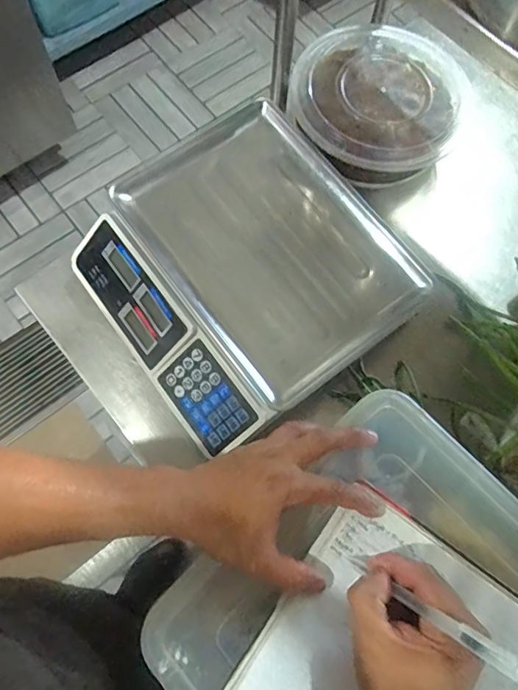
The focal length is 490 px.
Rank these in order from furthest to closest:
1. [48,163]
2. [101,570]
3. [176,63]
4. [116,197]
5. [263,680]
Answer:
[176,63], [48,163], [101,570], [116,197], [263,680]

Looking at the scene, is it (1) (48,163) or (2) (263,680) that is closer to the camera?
(2) (263,680)

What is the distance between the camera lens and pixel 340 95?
2.174ft

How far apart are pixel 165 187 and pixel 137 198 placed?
0.04m

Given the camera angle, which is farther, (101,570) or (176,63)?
(176,63)

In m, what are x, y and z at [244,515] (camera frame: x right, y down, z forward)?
(-0.011, 0.131, 0.382)

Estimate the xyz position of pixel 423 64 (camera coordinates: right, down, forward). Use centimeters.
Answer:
(22.3, -38.1, 67.1)

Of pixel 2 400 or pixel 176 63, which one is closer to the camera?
pixel 2 400

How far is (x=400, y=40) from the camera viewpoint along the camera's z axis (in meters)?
0.68

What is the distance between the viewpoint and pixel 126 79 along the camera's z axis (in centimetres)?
165.3

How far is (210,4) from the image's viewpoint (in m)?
1.71

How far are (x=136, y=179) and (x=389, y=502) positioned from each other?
457mm

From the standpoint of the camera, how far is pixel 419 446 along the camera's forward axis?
0.46 m

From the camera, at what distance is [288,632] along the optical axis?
0.39 m

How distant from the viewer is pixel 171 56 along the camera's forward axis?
5.566 feet

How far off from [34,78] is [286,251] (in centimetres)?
106.4

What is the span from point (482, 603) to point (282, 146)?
1.713ft

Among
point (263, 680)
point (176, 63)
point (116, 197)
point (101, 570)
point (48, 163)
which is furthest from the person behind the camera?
point (176, 63)

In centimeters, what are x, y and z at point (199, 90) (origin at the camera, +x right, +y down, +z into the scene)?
(-20.9, -88.7, 172.5)

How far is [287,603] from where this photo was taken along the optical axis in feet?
1.30

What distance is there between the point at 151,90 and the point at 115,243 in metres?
1.33

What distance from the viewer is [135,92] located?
1.67 m

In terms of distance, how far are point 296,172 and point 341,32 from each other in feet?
0.84
